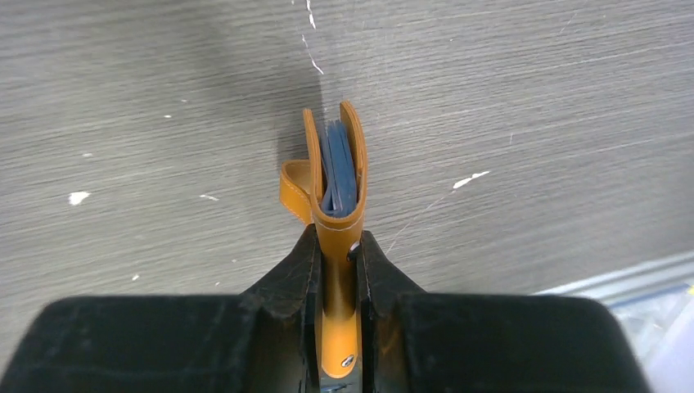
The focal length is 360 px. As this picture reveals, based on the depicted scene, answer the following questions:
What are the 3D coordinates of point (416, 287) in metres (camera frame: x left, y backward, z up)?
(-0.017, -0.088, -0.022)

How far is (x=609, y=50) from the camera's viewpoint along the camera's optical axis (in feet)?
0.698

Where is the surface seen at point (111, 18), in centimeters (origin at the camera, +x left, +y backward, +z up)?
(10.0, -14.7, 7.5)

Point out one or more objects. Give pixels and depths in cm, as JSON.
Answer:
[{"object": "orange card holder", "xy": [334, 192], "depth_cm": 12.1}]

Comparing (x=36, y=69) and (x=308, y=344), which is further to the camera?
(x=36, y=69)

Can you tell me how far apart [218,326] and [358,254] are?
82 mm

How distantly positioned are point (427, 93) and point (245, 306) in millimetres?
185

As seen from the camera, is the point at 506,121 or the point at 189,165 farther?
the point at 506,121

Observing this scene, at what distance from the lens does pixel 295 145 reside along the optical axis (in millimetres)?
199

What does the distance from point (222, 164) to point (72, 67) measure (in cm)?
7.6

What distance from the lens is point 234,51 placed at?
16.5cm

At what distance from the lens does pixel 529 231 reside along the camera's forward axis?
0.950 feet

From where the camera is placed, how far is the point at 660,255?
362 millimetres

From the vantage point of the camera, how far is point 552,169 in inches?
10.13

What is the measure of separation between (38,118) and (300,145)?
0.122m

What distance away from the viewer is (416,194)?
0.240 m

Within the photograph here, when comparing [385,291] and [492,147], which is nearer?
[385,291]

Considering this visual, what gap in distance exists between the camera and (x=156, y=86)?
0.165 meters
